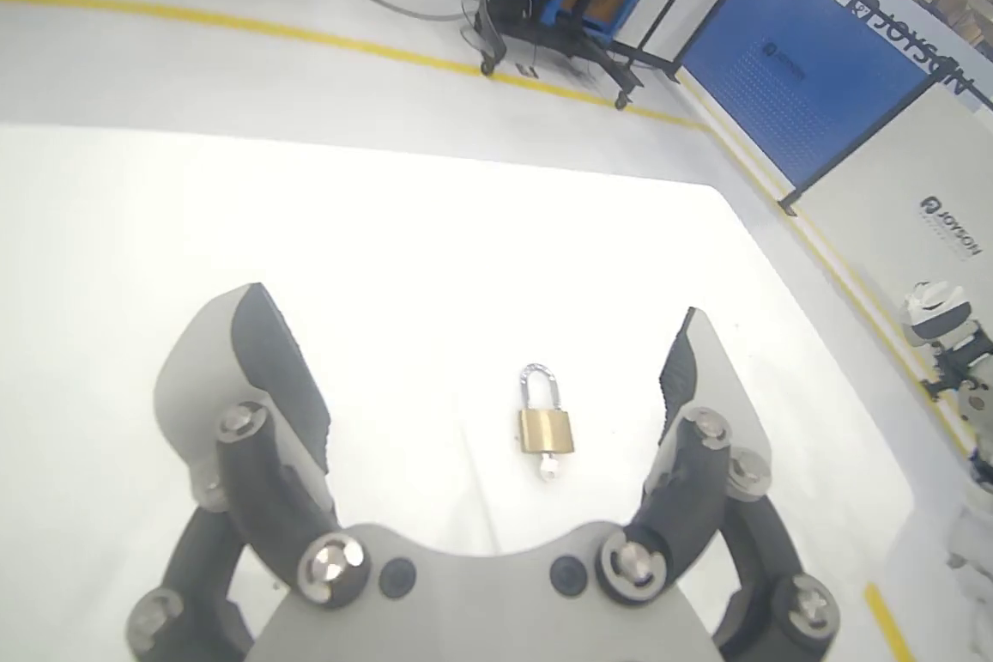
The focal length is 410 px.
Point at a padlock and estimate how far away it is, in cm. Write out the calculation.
Pixel: (545, 429)
Endpoints: (534, 363), (552, 477)
Apparent size = sqrt((552 - 534)^2 + (477 - 363)^2) = 115 px
True size ≈ 9.6 cm
Distance from the camera = focal length * true size / apparent size = 410 * 9.6 / 115 = 34.2 cm
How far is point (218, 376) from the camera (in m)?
0.079
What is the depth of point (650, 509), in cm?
7.2
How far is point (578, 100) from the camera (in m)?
2.412
